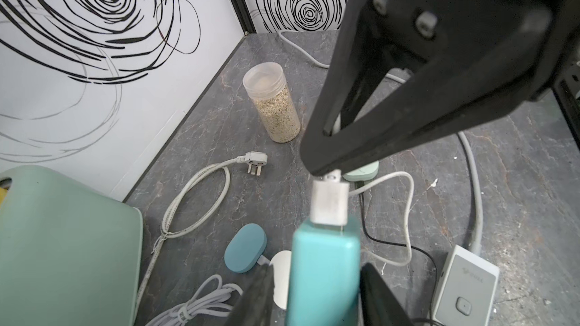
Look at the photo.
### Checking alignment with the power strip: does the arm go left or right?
right

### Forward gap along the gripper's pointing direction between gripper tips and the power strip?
7.7 centimetres

